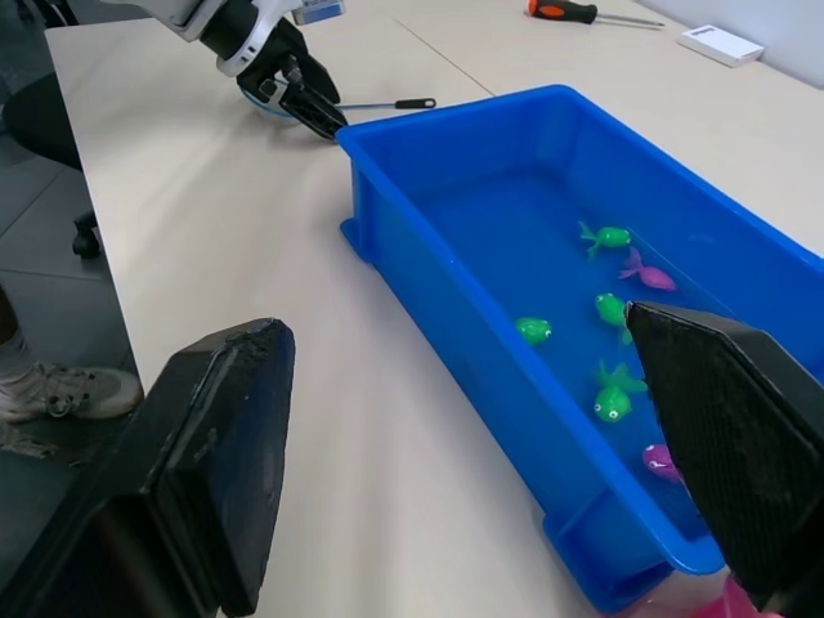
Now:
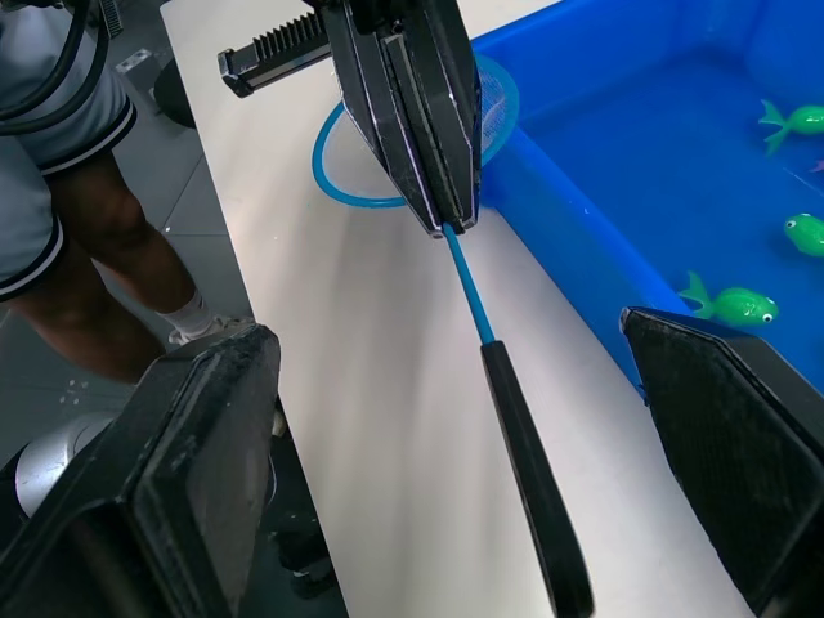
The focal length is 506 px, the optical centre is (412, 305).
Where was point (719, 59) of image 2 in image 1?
[550, 178]
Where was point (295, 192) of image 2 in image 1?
[183, 226]
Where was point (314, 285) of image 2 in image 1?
[196, 312]
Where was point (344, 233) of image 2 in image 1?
[230, 269]
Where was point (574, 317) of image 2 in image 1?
[435, 358]
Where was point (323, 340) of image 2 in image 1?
hidden
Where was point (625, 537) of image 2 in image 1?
[468, 539]
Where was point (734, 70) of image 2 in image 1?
[560, 187]
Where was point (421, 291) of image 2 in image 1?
[302, 327]
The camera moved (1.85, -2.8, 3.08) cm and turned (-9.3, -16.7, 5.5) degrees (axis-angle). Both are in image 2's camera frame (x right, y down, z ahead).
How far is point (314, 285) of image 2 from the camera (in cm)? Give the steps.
Same point in image 1: (196, 312)
Lens distortion: small
Corrected for the turn = (196, 312) rotated by (9.3, 16.7, -5.5) degrees = (352, 244)
Parallax in y = 244 - 285 = -41 px
Pixels from centre = 244 - 305 = -61 px
Depth = (focal length * move down - pixels from centre * move ahead) / parallax = (506 * (-2.8) - (-61) * 3.08) / (-41) = (-1416.8 - (-187.88)) / (-41) = -1228.92 / (-41) = 30.0 cm
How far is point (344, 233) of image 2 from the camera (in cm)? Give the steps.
Same point in image 1: (230, 269)
Lens distortion: small
Corrected for the turn = (230, 269) rotated by (9.3, 16.7, -5.5) degrees = (376, 199)
Parallax in y = 199 - 233 = -34 px
Pixels from centre = 199 - 305 = -106 px
Depth = (focal length * move down - pixels from centre * move ahead) / parallax = (506 * (-2.8) - (-106) * 3.08) / (-34) = (-1416.8 - (-326.48)) / (-34) = -1090.32 / (-34) = 32.1 cm
